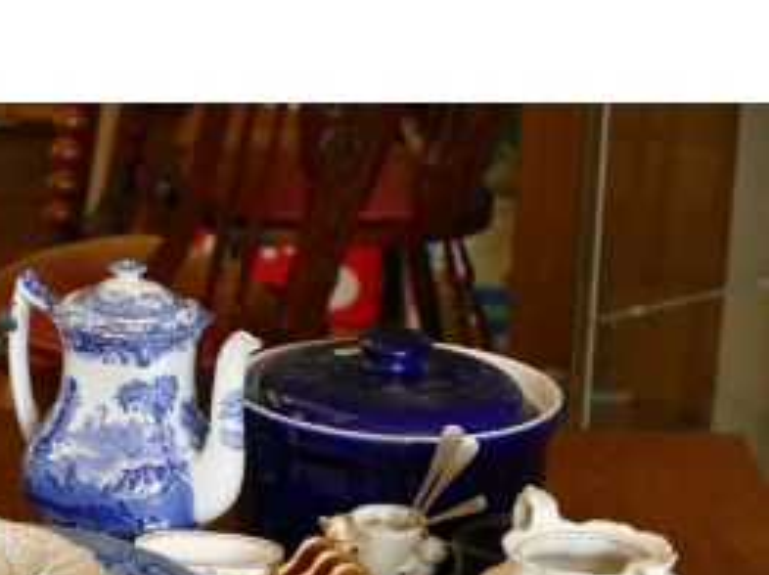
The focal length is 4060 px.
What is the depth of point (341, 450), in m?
2.521
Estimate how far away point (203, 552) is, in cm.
253.0
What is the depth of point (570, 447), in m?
2.870
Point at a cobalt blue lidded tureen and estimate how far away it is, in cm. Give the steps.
Pixel: (385, 426)
Edges: (248, 441), (562, 403)
Size in pixels = √((562 − 248)² + (441 − 403)²) = 316 px
Actual size ≈ 19.8 cm
Depth = focal length × actual size / size in pixels = 4060 × 19.8 / 316 = 254.4 cm
